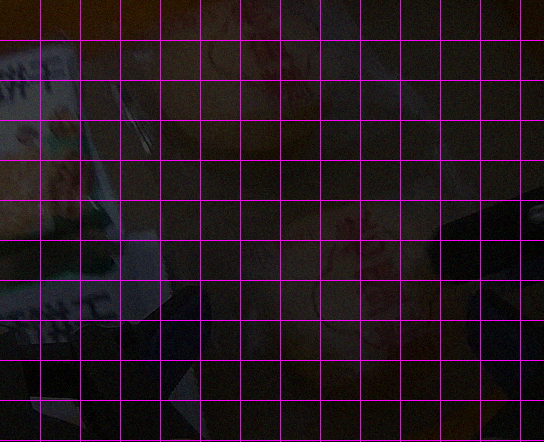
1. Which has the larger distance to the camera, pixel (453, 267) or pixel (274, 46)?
Pixel (274, 46).
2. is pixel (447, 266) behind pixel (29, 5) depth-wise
No.
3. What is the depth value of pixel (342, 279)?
168 mm.
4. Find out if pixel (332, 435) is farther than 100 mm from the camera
Yes.
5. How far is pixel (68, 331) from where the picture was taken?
166 mm.
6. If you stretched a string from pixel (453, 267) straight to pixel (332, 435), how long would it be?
87 mm.
